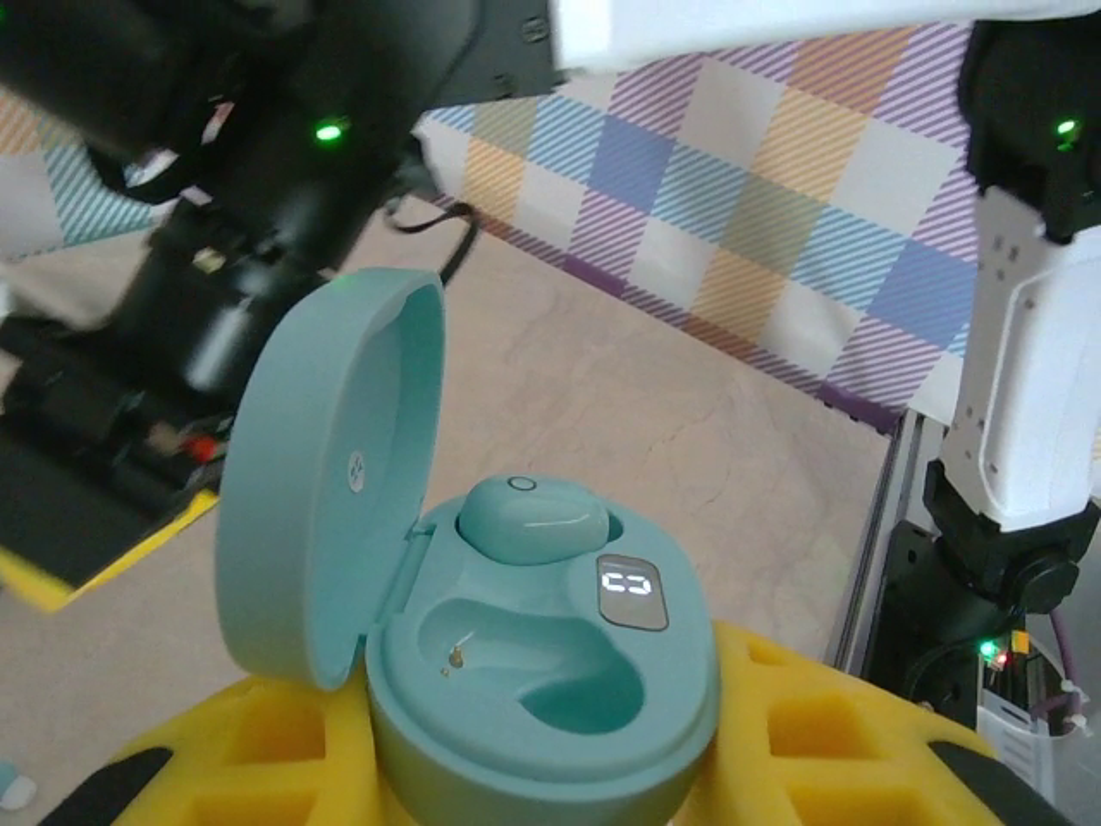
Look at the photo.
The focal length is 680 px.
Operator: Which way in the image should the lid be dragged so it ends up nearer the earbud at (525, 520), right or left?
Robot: Right.
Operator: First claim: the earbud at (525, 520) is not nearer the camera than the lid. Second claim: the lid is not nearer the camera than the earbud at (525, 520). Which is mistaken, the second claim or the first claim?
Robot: The second claim.
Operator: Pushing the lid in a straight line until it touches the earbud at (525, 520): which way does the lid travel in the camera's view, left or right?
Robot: Right.
